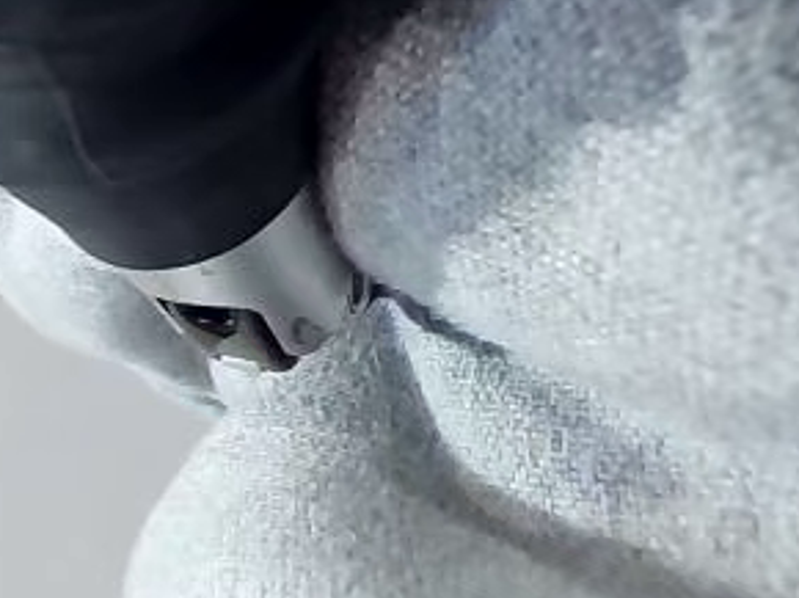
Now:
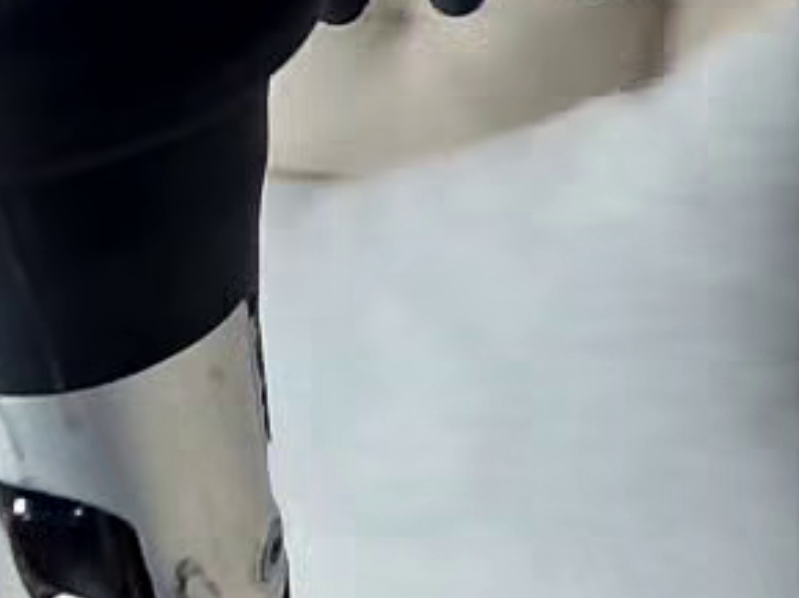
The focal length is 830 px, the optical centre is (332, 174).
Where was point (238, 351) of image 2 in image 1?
on the gripper
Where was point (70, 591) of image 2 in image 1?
on the gripper
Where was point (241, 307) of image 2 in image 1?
on the gripper
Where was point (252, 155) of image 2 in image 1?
on the gripper
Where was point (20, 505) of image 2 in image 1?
on the gripper
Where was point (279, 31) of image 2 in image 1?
on the gripper
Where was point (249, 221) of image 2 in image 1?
on the gripper
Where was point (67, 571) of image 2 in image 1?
on the gripper
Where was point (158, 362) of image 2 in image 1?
on the gripper
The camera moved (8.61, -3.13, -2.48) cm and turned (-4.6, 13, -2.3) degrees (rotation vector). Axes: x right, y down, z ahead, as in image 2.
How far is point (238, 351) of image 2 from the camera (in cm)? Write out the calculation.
In image 1: it moves with the camera, so can't triangulate
Estimated depth ~ 7.9 cm
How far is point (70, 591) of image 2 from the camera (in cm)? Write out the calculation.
In image 1: it moves with the camera, so can't triangulate
Estimated depth ~ 7.8 cm
